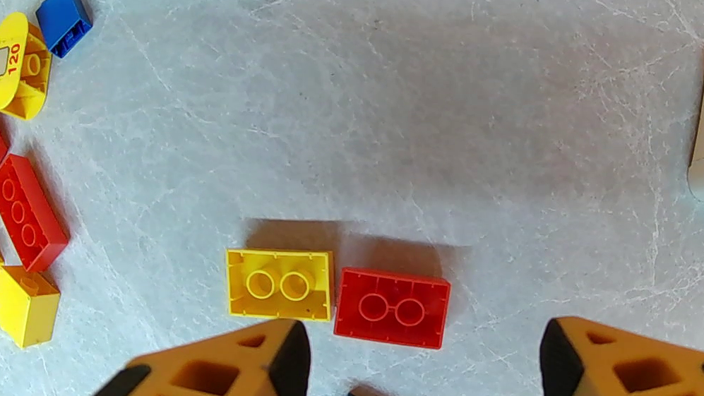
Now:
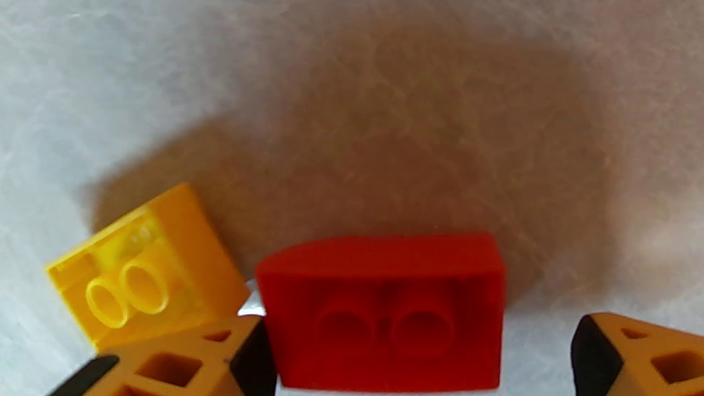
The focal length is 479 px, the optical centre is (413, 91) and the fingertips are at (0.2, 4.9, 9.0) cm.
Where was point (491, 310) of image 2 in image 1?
[442, 305]
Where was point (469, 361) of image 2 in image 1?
[431, 330]
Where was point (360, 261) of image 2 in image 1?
[392, 277]
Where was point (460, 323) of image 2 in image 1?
[426, 310]
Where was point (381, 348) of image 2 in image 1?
[389, 318]
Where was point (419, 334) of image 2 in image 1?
[411, 311]
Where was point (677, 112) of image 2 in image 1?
[551, 241]
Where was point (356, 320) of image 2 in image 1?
[380, 302]
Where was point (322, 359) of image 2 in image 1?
[363, 321]
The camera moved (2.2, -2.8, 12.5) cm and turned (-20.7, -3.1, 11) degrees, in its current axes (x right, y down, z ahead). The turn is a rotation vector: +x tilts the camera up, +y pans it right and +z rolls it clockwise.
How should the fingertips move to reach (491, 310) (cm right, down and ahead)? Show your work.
Same point in image 1: (442, 305)
Lens distortion: small
Without the rotation = (442, 305) rotated by (20.7, 3.1, -11) degrees = (486, 110)
Shift in y = 110 − 310 = -200 px
Pixels from centre = 110 − 91 = 19 px
Depth = (focal length × move down − pixels from centre × move ahead) / shift = (479 × (-2.8) − 19 × 12.5) / (-200) = (-1341.2 − 237.5) / (-200) = -1578.7 / (-200) = 7.9 cm
Right of the camera ≈ 1.4 cm
Down from the camera ≈ 4.0 cm
Offset = (right, down, depth) − fingertips = (1.4, 4.0, 7.9) − (0.2, 4.9, 9.0) = (1.2, -0.9, -1.1) cm
Would the fingertips close on that exact spot? maybe
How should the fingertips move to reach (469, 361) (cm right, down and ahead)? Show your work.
Same point in image 1: (431, 330)
Lens distortion: small
Without the rotation = (431, 330) rotated by (20.7, 3.1, -11) degrees = (479, 132)
Shift in y = 132 − 361 = -229 px
Pixels from centre = 132 − 91 = 41 px
Depth = (focal length × move down − pixels from centre × move ahead) / shift = (479 × (-2.8) − 41 × 12.5) / (-229) = (-1341.2 − 512.5) / (-229) = -1853.7 / (-229) = 8.1 cm
Right of the camera ≈ 1.1 cm
Down from the camera ≈ 5.2 cm
Offset = (right, down, depth) − fingertips = (1.1, 5.2, 8.1) − (0.2, 4.9, 9.0) = (0.9, 0.3, -0.9) cm
Would the fingertips close on that exact spot? yes
